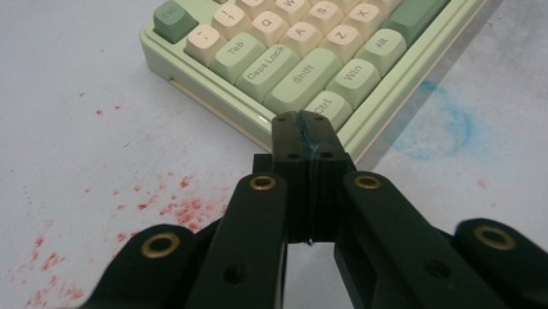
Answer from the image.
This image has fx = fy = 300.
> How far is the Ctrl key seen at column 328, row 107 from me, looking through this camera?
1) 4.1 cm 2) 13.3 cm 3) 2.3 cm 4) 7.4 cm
2
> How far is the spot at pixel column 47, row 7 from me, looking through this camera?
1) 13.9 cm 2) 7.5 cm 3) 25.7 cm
3
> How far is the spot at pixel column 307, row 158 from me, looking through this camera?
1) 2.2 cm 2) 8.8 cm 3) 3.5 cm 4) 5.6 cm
2
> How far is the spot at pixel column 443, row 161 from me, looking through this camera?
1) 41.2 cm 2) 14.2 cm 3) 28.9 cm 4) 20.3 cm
2
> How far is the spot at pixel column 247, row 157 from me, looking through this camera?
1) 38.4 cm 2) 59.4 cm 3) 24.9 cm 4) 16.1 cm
4
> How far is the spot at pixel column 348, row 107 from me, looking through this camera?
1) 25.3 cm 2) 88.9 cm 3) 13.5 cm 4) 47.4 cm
3
